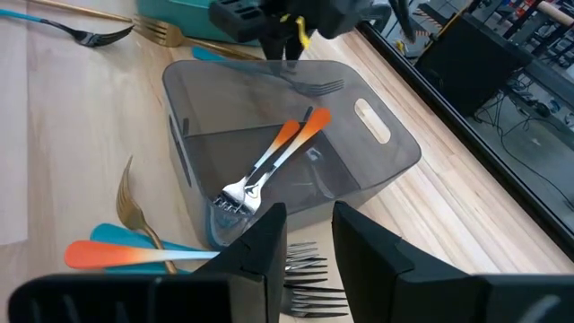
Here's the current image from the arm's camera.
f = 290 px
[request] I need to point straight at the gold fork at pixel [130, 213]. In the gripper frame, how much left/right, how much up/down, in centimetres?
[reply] 12.6 centimetres to the left, then 5.6 centimetres down.
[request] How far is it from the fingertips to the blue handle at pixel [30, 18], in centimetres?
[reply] Around 38.3 centimetres.
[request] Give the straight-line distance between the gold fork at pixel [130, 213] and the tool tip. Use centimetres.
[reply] Around 16.6 centimetres.
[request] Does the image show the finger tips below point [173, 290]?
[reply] No.
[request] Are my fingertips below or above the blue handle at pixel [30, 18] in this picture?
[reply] Below.
